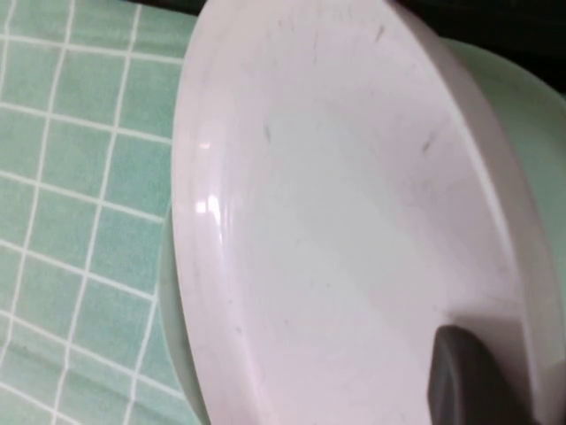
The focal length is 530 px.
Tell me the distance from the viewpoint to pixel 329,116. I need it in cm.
17.2 cm
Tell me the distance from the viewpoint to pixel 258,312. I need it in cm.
24.8 cm
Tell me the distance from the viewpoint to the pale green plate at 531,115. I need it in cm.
20.9 cm
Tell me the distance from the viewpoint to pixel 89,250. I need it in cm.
38.1 cm
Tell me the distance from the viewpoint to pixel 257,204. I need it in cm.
23.3 cm
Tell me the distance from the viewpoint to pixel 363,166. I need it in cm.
16.1 cm
